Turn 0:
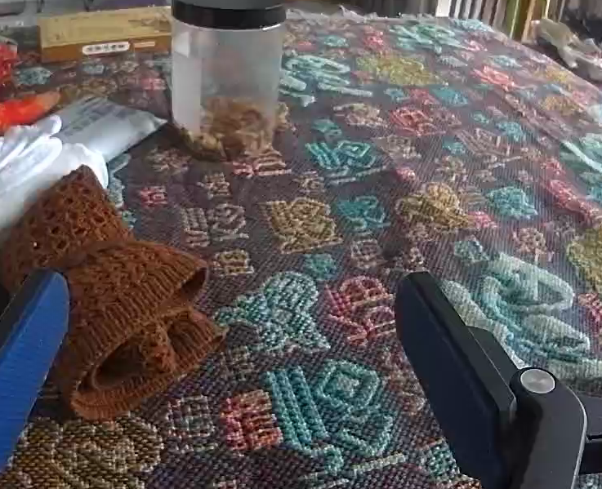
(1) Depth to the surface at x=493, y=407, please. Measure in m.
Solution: 0.077 m.
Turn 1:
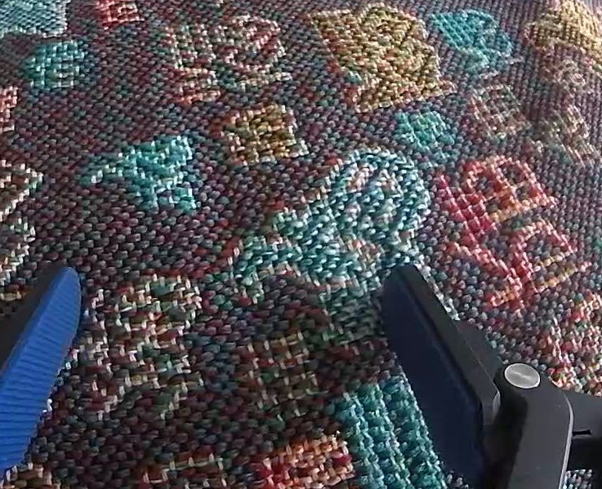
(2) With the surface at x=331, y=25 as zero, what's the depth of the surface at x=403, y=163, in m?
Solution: -0.025 m.
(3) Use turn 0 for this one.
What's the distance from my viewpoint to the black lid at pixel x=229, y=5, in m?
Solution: 0.306 m.
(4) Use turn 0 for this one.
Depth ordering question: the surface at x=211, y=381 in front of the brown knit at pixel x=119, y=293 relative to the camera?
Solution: Nope.
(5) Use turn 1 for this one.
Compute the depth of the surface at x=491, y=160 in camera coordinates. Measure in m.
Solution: 0.151 m.
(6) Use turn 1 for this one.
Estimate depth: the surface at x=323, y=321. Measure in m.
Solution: 0.122 m.
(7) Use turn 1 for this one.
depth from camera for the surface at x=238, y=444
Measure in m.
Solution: 0.107 m.
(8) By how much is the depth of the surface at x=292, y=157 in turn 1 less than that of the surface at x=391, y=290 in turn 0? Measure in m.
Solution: 0.145 m.
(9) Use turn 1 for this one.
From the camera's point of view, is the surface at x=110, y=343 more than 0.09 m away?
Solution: Yep.
